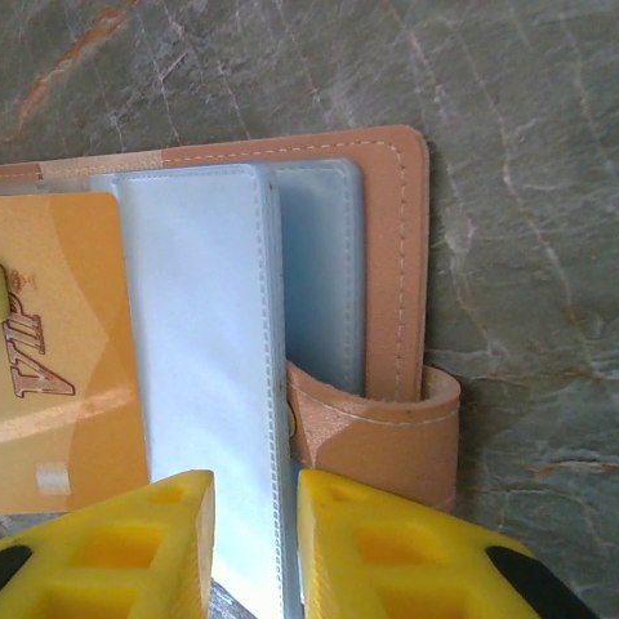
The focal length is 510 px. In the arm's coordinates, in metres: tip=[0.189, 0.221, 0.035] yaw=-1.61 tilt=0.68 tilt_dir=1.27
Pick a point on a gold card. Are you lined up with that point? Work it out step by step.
Gold card: at (44, 374)
Where the gripper would land if it went straight down: (278, 477)
Offset right in the picture: about -0.064 m
Offset up in the picture: about 0.007 m
Picture right, in the arm's axes = (cos(yaw), sin(yaw)) = (cos(-1.61), sin(-1.61)) = (-0.039, -0.999)
Picture up, in the arm's axes = (-sin(yaw), cos(yaw)) = (0.999, -0.039)
Move = offset right * picture right + offset up * picture up = -0.064 * (-0.039, -0.999) + 0.007 * (0.999, -0.039) = (0.009, 0.064) m
Target = tip + move = (0.189, 0.221) + (0.009, 0.064) = (0.198, 0.285) m
Distance to move = sqrt(0.009^2 + 0.064^2) = 0.065 m
Lined up (within 0.02 m)? 0.065 >= 0.02, so no
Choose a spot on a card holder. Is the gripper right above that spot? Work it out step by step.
Card holder: at (395, 258)
Where the gripper would land if it went straight down: (278, 477)
Offset right in the picture: about 0.015 m
Offset up in the picture: about 0.043 m
Picture right, in the arm's axes = (cos(yaw), sin(yaw)) = (cos(-1.61), sin(-1.61)) = (-0.039, -0.999)
Picture up, in the arm's axes = (-sin(yaw), cos(yaw)) = (0.999, -0.039)
Move = offset right * picture right + offset up * picture up = 0.015 * (-0.039, -0.999) + 0.043 * (0.999, -0.039) = (0.042, -0.017) m
Target = tip + move = (0.189, 0.221) + (0.042, -0.017) = (0.231, 0.204) m
Distance to move = sqrt(0.042^2 + (-0.017)^2) = 0.045 m
Lined up (within 0.02 m)? 0.045 >= 0.02, so no
